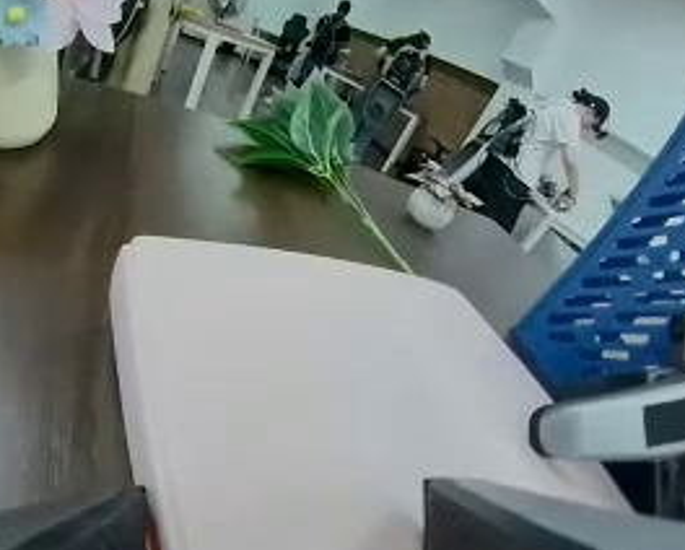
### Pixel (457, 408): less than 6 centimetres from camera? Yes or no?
no

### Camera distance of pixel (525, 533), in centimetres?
6.0

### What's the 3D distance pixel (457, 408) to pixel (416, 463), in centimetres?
3.3

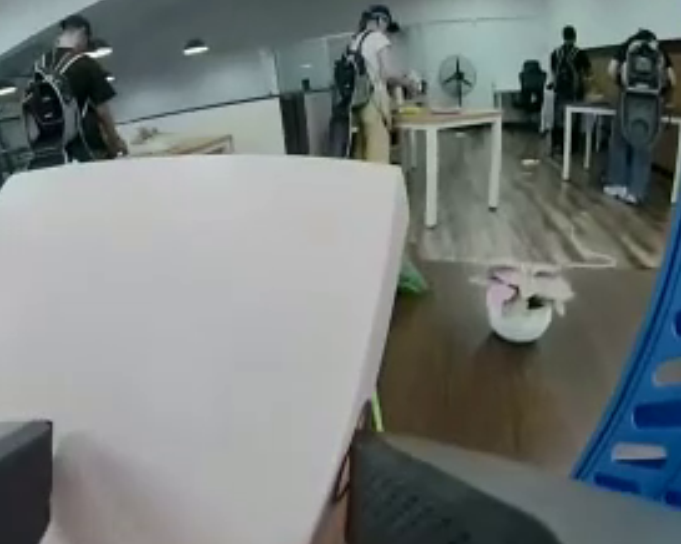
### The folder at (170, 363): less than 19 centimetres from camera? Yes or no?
yes

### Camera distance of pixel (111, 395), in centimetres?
8.6

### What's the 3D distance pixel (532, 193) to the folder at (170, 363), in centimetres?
379.1

